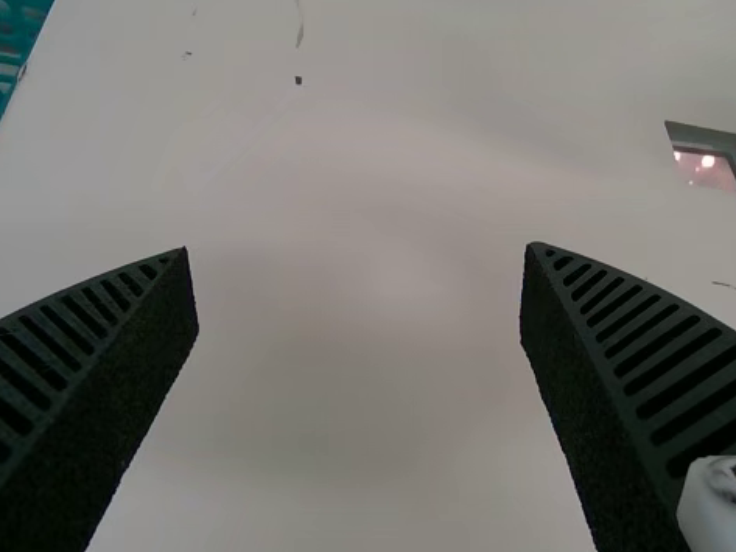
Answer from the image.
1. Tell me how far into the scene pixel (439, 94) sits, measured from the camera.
35.0 centimeters.
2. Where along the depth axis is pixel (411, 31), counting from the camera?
37.0 centimeters.
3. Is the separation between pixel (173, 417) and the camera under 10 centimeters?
Nope.
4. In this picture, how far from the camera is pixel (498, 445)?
25.8 centimeters.
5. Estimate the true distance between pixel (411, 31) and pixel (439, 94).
5.2 centimeters.
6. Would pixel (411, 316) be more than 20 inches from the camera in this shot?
Nope.
